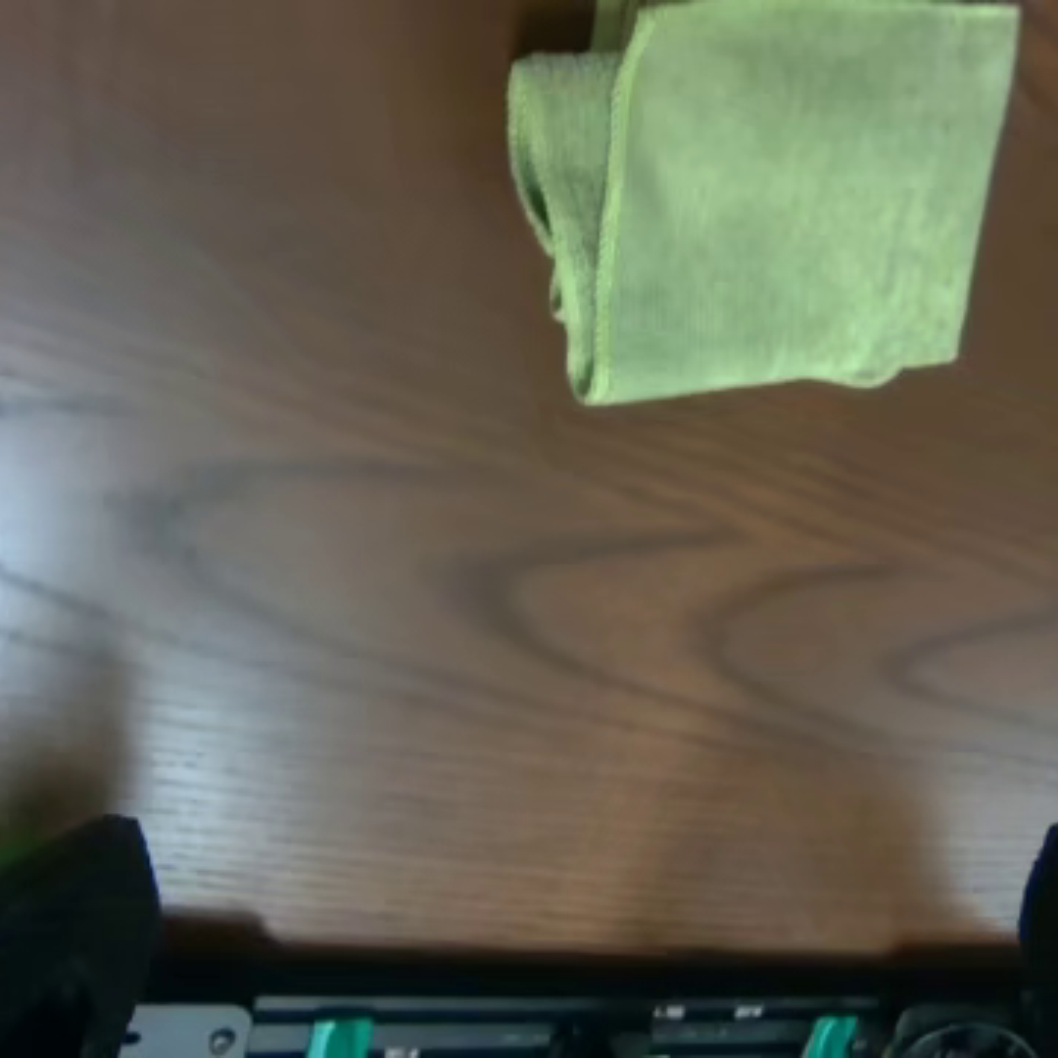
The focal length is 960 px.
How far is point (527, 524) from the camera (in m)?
0.346
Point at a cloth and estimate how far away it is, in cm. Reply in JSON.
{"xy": [753, 157], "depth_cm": 28.1}
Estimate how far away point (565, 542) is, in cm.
35.3
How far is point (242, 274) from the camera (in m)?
0.291
